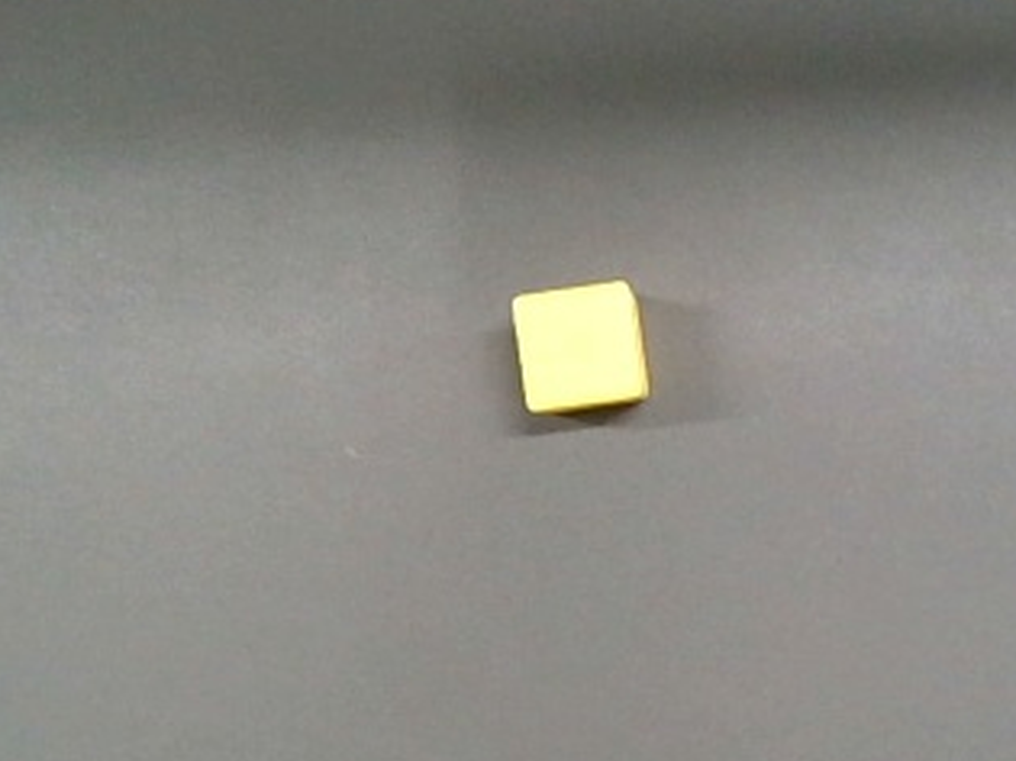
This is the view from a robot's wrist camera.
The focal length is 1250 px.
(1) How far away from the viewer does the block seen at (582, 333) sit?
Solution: ~20.8 in.
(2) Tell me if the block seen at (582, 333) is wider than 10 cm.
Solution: No.
